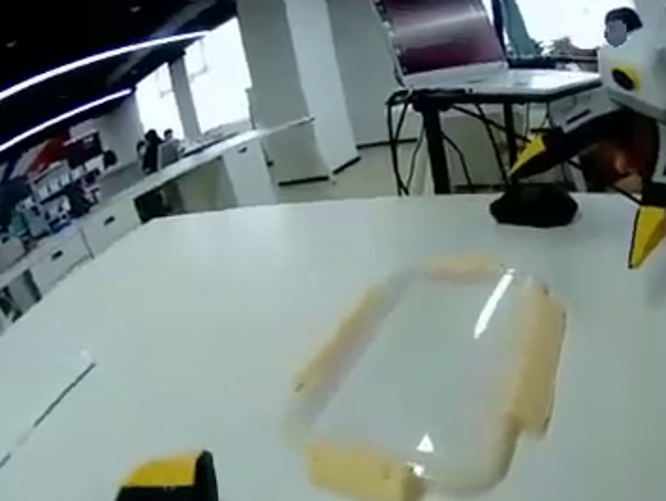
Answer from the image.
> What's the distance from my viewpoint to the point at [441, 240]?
41.5 centimetres from the camera.
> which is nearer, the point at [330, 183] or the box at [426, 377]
The box at [426, 377] is nearer the lens.
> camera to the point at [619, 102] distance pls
25.3 centimetres.
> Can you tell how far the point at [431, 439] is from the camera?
It's roughly 19.5 centimetres from the lens.
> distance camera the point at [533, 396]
Somewhere near 18.7 centimetres.
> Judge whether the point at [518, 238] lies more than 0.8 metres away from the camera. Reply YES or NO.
NO
